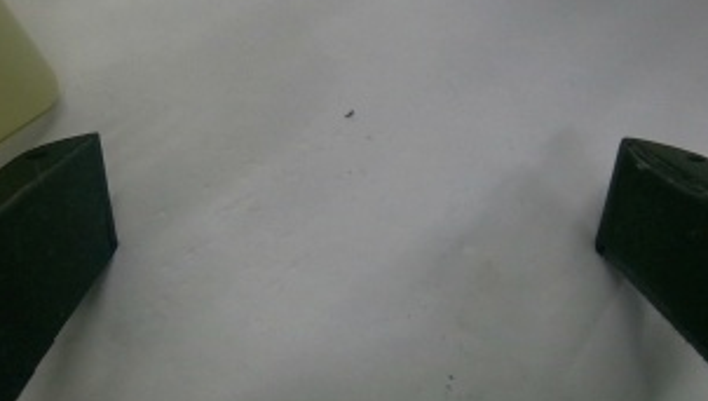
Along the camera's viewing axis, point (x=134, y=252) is 0.094 meters out.
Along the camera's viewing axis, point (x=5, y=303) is 0.060 meters out.
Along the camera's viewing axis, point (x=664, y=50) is 0.119 meters out.
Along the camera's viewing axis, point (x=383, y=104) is 0.108 meters out.
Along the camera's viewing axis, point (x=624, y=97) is 0.114 meters out.
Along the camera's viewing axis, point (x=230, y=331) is 0.090 meters out.
